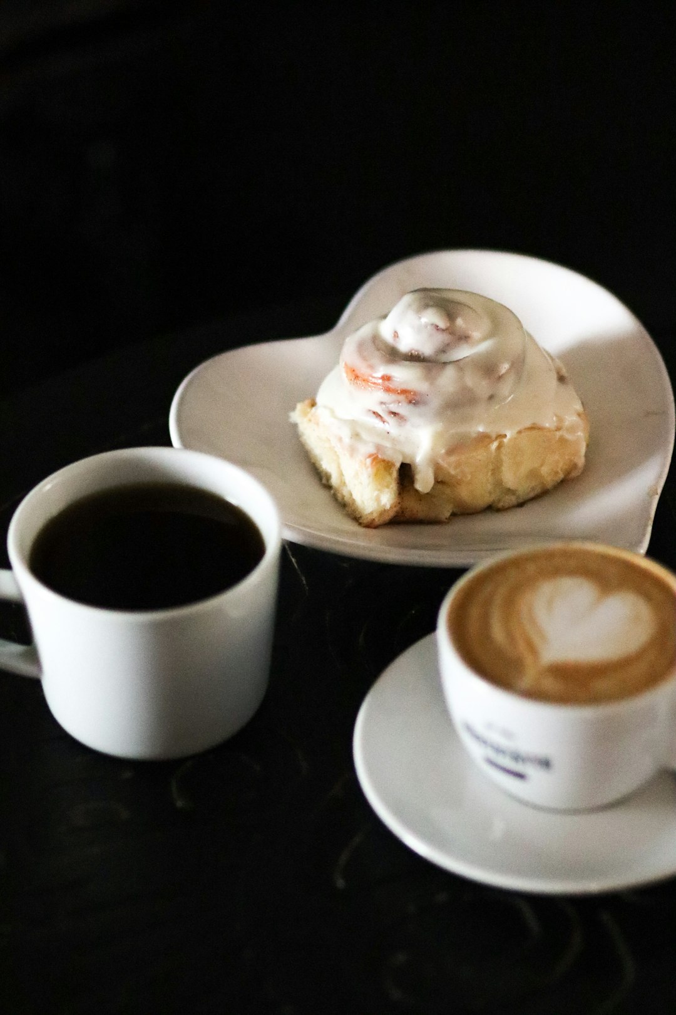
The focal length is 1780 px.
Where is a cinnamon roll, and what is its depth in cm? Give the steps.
Position in the image: (442, 413)
Opposite edges: (298, 430), (578, 399)
Apparent span = sqrt((578 - 298)^2 + (430 - 399)^2) = 282 px
Real span: about 9.9 cm
Depth = focal length * real span / apparent span = 1780 * 9.9 / 282 = 62.5 cm
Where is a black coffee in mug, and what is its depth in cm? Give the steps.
Position in the image: (147, 547)
Opposite edges: (29, 557), (263, 539)
Apparent span = sqrt((263 - 29)^2 + (557 - 539)^2) = 235 px
Real span: about 7.1 cm
Depth = focal length * real span / apparent span = 1780 * 7.1 / 235 = 53.8 cm
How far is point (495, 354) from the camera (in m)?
0.628
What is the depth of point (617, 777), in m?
0.491
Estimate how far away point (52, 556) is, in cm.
53.3
